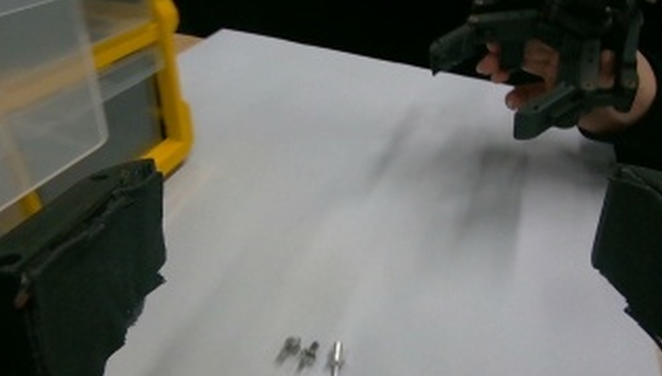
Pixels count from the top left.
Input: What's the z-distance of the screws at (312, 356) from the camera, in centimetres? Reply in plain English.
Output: The camera is separated from the screws at (312, 356) by 25 cm.
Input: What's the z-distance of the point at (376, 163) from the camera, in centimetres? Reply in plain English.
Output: The camera is separated from the point at (376, 163) by 40 cm.
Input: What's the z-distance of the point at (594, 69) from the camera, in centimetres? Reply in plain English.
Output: The camera is separated from the point at (594, 69) by 27 cm.
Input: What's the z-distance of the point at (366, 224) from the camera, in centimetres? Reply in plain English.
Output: The camera is separated from the point at (366, 224) by 34 cm.
